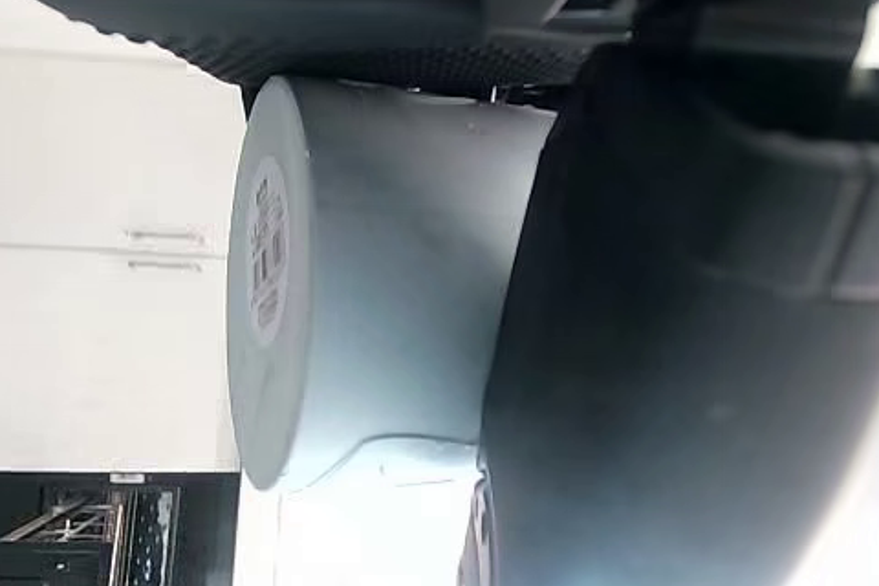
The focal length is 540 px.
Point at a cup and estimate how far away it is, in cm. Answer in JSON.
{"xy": [363, 336], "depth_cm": 6.9}
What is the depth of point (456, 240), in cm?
7.2
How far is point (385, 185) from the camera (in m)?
0.072
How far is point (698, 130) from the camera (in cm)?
4.4
